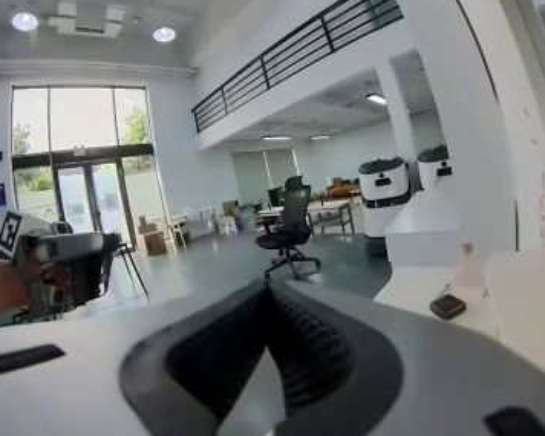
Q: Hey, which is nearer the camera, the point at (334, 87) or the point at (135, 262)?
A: the point at (334, 87)
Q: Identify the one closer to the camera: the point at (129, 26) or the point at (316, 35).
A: the point at (316, 35)
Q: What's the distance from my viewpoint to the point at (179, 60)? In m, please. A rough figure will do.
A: 5.2 m
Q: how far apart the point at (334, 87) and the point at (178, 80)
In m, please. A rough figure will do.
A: 4.7 m
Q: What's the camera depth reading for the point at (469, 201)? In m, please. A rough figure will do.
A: 0.8 m
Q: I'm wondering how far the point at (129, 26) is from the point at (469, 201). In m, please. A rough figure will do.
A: 7.0 m
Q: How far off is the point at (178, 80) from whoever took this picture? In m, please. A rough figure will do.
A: 5.4 m
